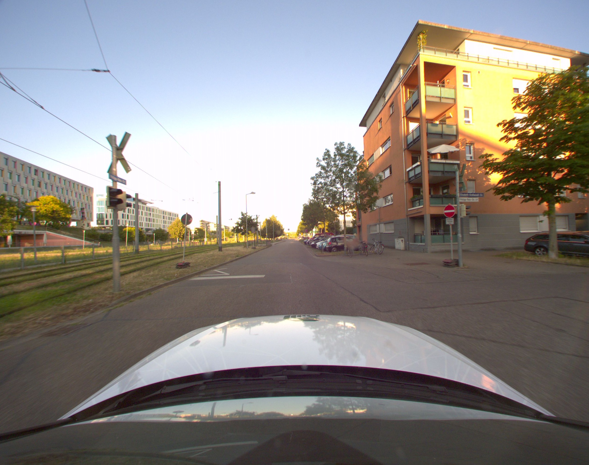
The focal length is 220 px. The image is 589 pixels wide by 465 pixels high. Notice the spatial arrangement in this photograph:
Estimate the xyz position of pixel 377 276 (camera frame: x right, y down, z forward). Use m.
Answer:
(3.02, 1.69, 8.40)

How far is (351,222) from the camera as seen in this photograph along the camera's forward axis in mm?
78476

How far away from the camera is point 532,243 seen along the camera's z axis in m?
13.6

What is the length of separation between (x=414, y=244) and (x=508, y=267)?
26.2 feet

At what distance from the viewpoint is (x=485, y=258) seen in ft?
40.3

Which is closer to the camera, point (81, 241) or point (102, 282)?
point (102, 282)

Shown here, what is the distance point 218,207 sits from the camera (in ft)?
78.0

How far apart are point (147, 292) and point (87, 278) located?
4601mm

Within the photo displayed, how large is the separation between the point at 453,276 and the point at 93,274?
14983mm

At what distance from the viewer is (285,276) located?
8822 mm

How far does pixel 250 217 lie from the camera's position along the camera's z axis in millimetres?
32116

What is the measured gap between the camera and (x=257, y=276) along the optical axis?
8.84m

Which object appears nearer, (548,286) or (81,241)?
(548,286)

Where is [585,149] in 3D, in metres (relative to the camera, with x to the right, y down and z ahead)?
(13.16, -3.69, 10.11)

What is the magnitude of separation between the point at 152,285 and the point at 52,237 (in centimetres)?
7927

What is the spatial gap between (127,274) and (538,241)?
73.9 feet

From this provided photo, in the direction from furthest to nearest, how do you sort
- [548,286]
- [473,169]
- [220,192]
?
[220,192] > [473,169] > [548,286]

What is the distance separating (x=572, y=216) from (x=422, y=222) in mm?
12826

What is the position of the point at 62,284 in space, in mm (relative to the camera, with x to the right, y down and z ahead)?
(-8218, 1846, 7678)

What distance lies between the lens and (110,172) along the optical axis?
21.9ft

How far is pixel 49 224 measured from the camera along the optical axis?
59.2 meters

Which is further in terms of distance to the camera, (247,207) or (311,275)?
(247,207)

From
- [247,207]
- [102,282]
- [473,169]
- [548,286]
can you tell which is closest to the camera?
[548,286]
